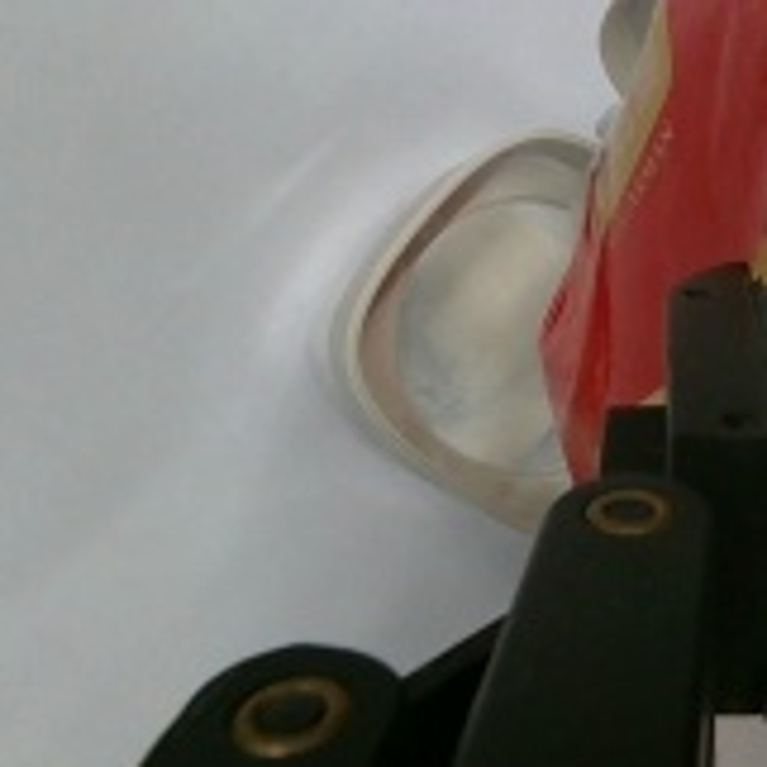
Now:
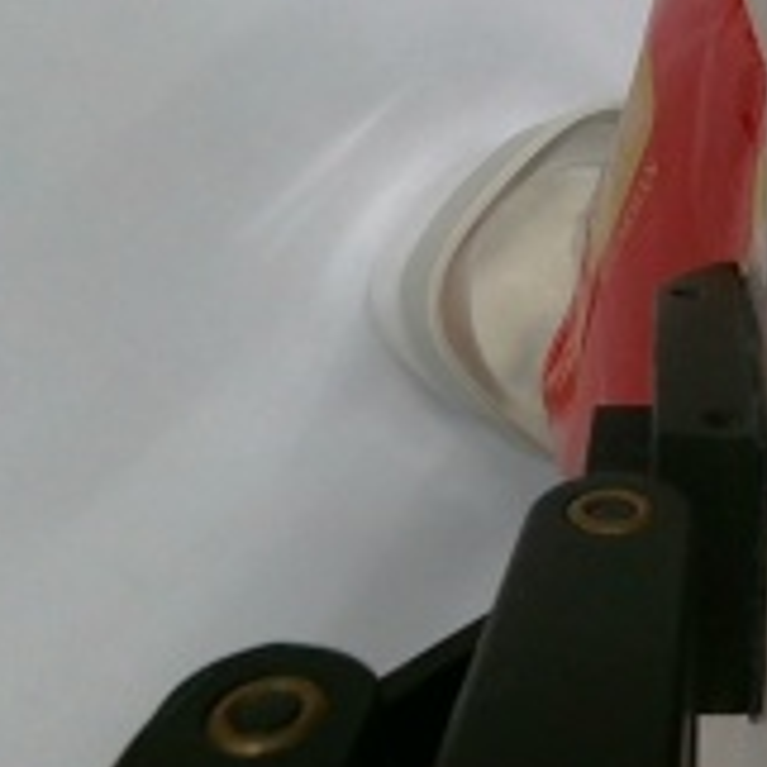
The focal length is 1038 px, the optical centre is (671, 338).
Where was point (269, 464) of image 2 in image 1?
[213, 527]
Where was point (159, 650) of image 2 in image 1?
[103, 730]
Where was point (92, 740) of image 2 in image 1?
out of view
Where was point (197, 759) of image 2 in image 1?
on the gripper
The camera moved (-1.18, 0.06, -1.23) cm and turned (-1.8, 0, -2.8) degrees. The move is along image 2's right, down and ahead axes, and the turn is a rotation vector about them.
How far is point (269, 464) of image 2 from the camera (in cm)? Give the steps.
In image 1: (213, 527)
Lens distortion: small
Without the rotation = (213, 527) rotated by (1.8, 0, 2.8) degrees = (207, 471)
Shift in x = 207 − 269 = -62 px
Pixels from centre = 207 − 671 = -464 px
Depth = (focal length × move right − pixels from centre × move ahead) / shift = (1038 × (-1.18) − (-464) × (-1.23)) / (-62) = (-1224.84 − 570.72) / (-62) = -1795.56 / (-62) = 29.0 cm
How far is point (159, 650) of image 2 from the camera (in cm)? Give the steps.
In image 1: (103, 730)
Lens distortion: small
Without the rotation = (103, 730) rotated by (1.8, 0, 2.8) degrees = (92, 665)
Shift in x = 92 − 159 = -67 px
Pixels from centre = 92 − 671 = -579 px
Depth = (focal length × move right − pixels from centre × move ahead) / shift = (1038 × (-1.18) − (-579) × (-1.23)) / (-67) = (-1224.84 − 712.17) / (-67) = -1937.01 / (-67) = 28.9 cm
